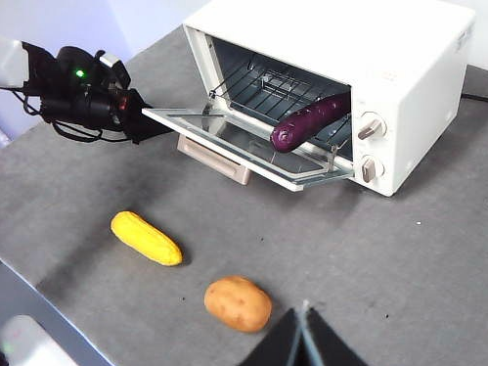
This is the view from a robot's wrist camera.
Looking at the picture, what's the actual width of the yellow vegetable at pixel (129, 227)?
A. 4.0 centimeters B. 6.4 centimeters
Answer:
A
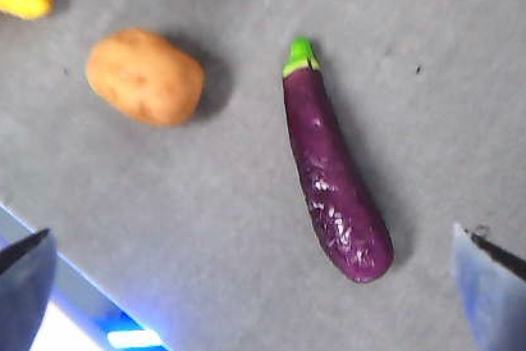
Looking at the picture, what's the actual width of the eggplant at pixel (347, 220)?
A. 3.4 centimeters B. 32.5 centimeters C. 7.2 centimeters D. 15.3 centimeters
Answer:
A
